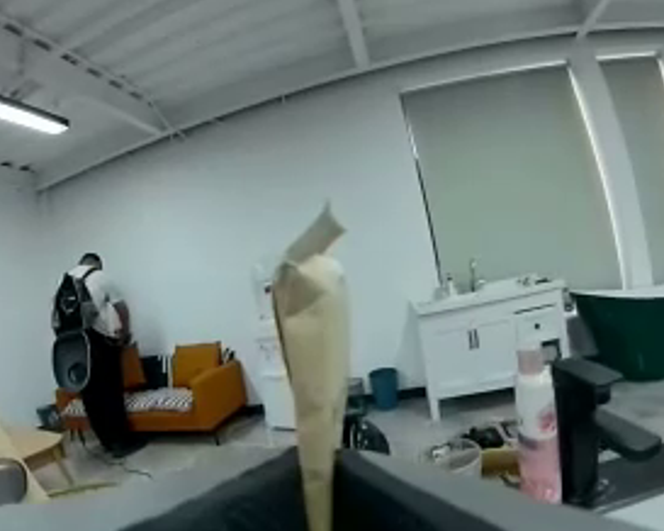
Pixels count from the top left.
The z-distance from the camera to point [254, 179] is 316 cm.
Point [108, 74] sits 237 cm from the camera.
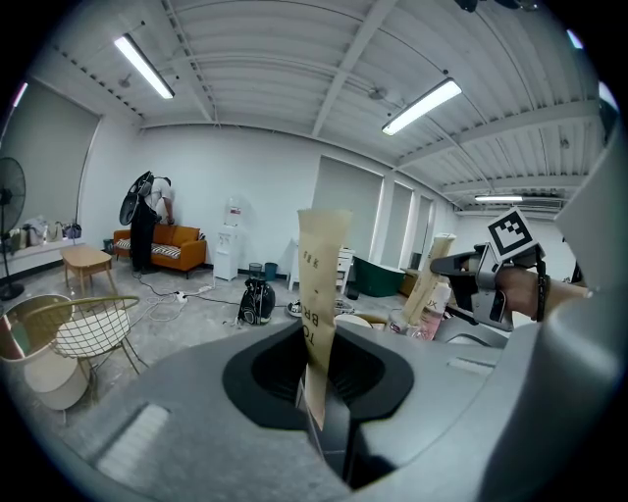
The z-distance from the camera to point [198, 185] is 216 cm.
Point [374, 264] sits 257 cm from the camera.
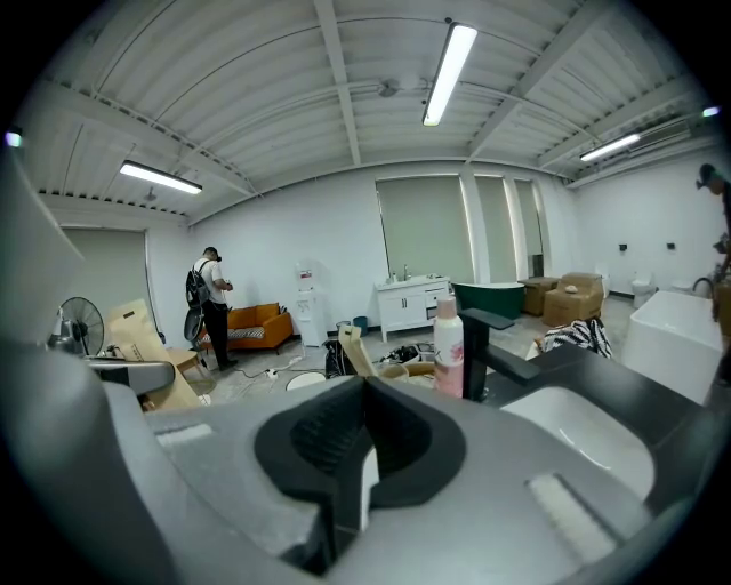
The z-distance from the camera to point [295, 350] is 251 cm.
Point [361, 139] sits 199 cm from the camera.
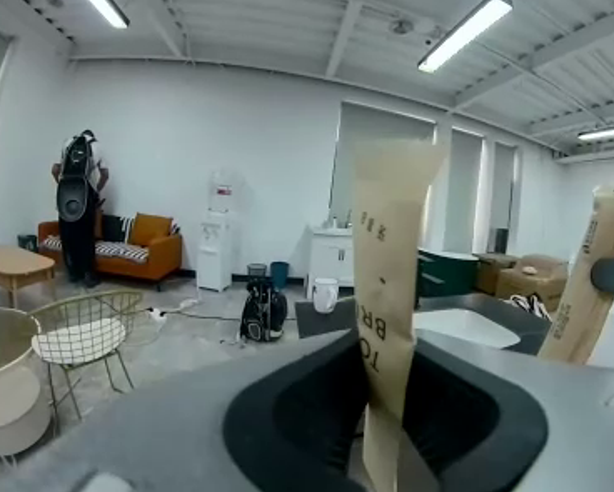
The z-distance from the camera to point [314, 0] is 169 cm.
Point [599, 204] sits 11 cm from the camera.
